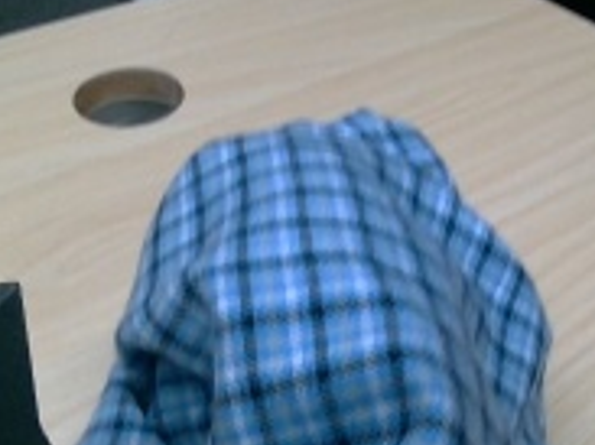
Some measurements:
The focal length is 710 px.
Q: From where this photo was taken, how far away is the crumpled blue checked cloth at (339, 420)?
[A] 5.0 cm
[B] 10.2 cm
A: B
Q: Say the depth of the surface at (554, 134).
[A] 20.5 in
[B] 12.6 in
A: B
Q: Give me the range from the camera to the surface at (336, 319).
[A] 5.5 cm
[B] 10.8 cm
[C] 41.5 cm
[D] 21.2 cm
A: B
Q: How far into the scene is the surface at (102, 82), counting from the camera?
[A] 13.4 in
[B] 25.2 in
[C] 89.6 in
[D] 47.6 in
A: A
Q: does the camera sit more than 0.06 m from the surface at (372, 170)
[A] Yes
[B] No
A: A
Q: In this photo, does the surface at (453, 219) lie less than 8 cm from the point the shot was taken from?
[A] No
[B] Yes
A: A
